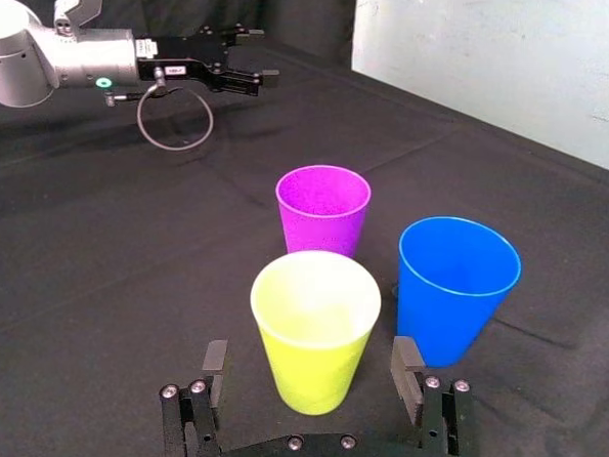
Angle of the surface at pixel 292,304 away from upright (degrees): 14
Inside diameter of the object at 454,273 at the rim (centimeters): 6.0
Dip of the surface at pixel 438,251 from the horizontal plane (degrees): 86
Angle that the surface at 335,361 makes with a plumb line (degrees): 8
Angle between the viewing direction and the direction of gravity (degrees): 51
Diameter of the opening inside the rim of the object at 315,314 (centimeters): 5.7
